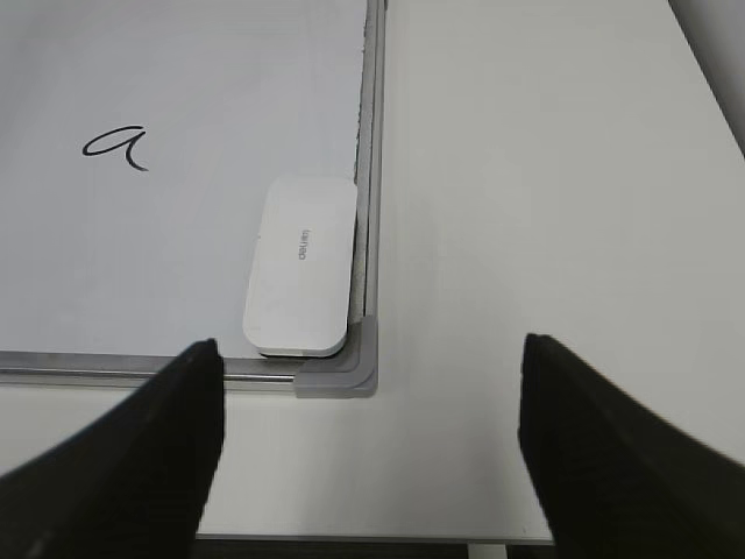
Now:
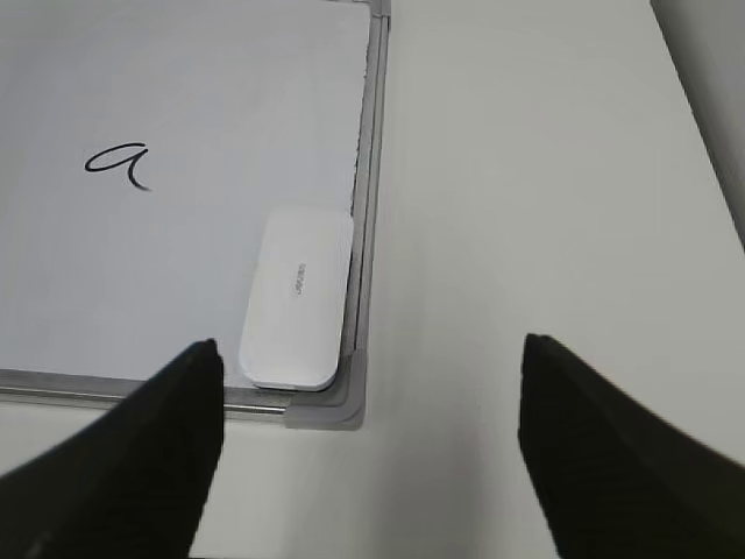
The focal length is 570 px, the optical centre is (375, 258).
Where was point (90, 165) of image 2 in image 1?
[87, 150]
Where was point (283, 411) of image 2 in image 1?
[292, 379]
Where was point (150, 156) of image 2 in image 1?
[148, 138]
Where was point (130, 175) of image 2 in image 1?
[128, 157]
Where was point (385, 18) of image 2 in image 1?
out of view
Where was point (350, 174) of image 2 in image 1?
[352, 146]
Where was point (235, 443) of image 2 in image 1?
[243, 415]
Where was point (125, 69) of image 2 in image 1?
[121, 57]
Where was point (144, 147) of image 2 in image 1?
[142, 129]
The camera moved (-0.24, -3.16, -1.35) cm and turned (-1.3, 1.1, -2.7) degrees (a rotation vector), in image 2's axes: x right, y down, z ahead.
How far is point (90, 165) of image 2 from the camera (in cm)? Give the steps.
In image 1: (87, 150)
Lens distortion: small
With the camera's turn undone = (87, 150) rotated by (1.3, -1.1, 2.7) degrees = (78, 121)
Shift in y = 121 - 165 = -44 px
Pixels from centre = 121 - 258 = -137 px
Depth = (focal length * move down - pixels from centre * move ahead) / shift = (570 * (-3.16) - (-137) * (-1.35)) / (-44) = (-1801.2 - 184.95) / (-44) = -1986.15 / (-44) = 45.1 cm
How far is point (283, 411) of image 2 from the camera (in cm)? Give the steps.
In image 1: (292, 379)
Lens distortion: small
With the camera's turn undone = (292, 379) rotated by (1.3, -1.1, 2.7) degrees = (276, 362)
Shift in y = 362 - 411 = -49 px
Pixels from centre = 362 - 258 = 104 px
Depth = (focal length * move down - pixels from centre * move ahead) / shift = (570 * (-3.16) - 104 * (-1.35)) / (-49) = (-1801.2 - (-140.4)) / (-49) = -1660.8 / (-49) = 33.9 cm
